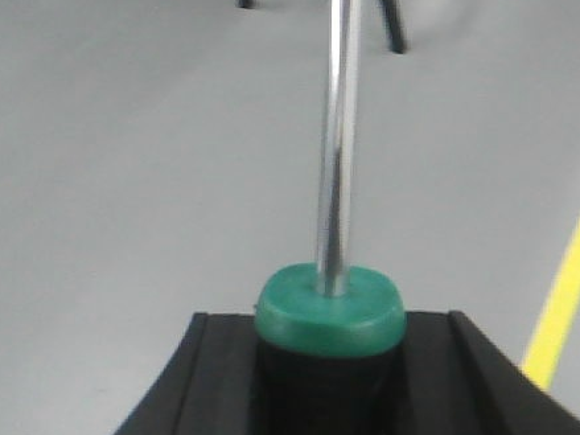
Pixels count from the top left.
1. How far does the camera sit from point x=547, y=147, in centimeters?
approx. 161.8 cm
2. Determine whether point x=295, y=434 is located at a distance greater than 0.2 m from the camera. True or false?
false
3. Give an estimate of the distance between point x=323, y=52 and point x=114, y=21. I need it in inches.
approx. 31.3 in
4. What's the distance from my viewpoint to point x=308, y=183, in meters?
approx. 1.622 m
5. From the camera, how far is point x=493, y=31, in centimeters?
approx. 190.9 cm
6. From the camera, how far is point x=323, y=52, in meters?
approx. 1.665 m
